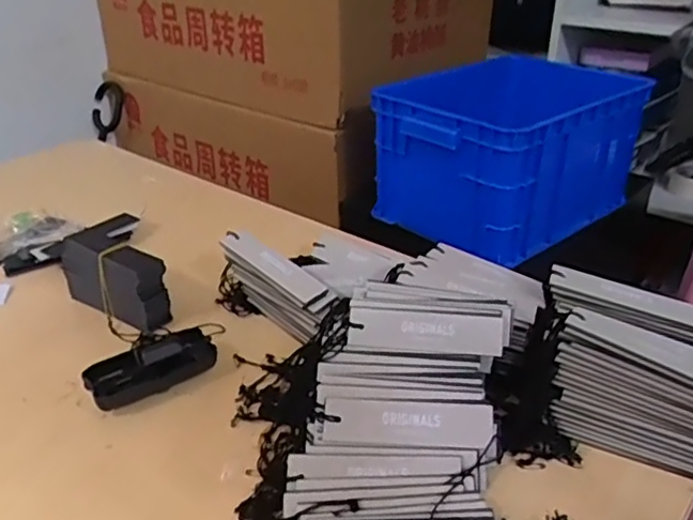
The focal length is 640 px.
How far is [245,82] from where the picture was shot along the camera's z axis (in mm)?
1318

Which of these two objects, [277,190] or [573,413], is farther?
[277,190]

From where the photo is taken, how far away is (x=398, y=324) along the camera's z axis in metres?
0.53

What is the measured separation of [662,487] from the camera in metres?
0.47

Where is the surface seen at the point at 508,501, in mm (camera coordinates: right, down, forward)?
(117, 174, 460)

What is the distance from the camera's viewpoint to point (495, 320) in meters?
0.53

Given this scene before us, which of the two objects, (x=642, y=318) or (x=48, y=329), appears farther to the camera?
(x=48, y=329)

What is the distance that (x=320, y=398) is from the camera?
0.49 meters

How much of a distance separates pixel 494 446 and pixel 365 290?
17.1cm

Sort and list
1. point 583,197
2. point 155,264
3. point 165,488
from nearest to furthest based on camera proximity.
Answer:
point 165,488 → point 155,264 → point 583,197

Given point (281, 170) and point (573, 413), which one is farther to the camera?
point (281, 170)

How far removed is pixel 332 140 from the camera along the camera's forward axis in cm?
116.9

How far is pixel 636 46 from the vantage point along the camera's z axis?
4.493 ft

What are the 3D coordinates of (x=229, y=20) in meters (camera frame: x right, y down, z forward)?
(-0.238, -0.485, 1.292)

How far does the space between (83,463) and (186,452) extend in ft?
0.25

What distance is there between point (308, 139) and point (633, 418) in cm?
86.1

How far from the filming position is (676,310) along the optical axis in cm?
53.8

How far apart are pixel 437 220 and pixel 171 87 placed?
0.80 metres

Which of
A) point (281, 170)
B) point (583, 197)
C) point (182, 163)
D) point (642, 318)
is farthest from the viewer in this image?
point (182, 163)

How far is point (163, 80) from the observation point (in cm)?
148.1

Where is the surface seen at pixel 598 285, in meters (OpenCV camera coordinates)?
(0.222, 0.022, 0.560)

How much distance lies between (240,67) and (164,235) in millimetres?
604

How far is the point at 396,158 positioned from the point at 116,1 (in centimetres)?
91.0
